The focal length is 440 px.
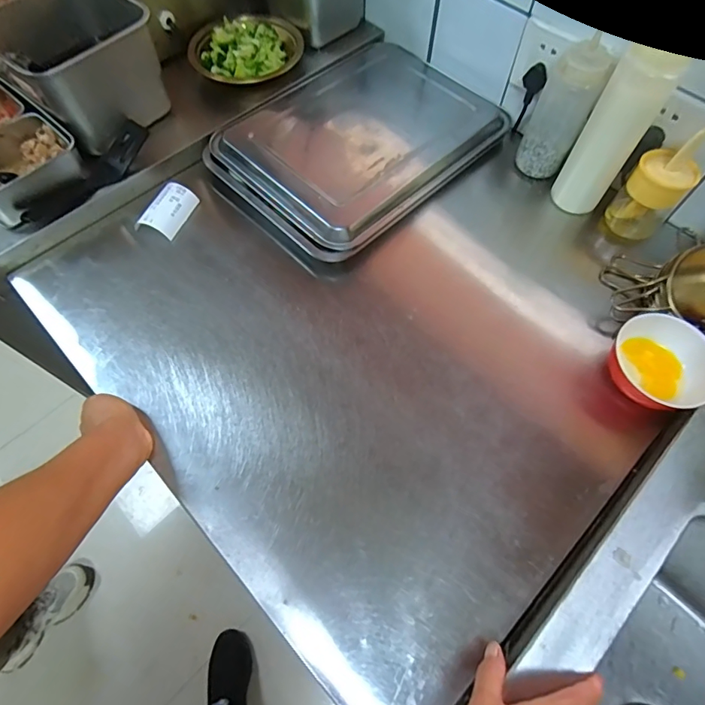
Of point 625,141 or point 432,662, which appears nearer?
point 432,662

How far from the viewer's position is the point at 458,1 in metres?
0.647

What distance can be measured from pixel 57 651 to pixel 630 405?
128.1cm

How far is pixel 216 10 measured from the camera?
29.09 inches

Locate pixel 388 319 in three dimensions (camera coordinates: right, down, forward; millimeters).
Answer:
(45, -40, 546)

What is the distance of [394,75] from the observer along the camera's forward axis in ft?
2.445

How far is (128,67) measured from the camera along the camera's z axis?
57.8 centimetres

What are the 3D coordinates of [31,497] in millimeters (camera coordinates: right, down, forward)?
(-238, 108, 329)

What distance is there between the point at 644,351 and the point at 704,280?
9.4 cm

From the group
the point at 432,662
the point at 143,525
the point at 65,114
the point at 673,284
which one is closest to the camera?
the point at 432,662

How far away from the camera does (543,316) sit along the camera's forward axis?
0.551 m

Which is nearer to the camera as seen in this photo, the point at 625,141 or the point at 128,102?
the point at 625,141

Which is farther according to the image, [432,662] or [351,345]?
[351,345]

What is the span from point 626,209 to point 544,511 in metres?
0.419

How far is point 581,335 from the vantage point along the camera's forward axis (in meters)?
0.542

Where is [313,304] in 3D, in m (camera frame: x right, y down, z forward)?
(-0.049, -0.061, 0.556)

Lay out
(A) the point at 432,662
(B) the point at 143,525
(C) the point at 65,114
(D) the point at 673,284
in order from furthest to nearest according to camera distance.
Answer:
(B) the point at 143,525 → (C) the point at 65,114 → (D) the point at 673,284 → (A) the point at 432,662

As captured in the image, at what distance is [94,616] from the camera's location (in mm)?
1052

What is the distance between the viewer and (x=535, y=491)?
457 mm

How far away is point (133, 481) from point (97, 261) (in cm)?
79.7

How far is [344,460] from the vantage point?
46.9cm

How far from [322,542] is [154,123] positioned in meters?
0.625

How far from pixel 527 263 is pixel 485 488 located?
436 mm
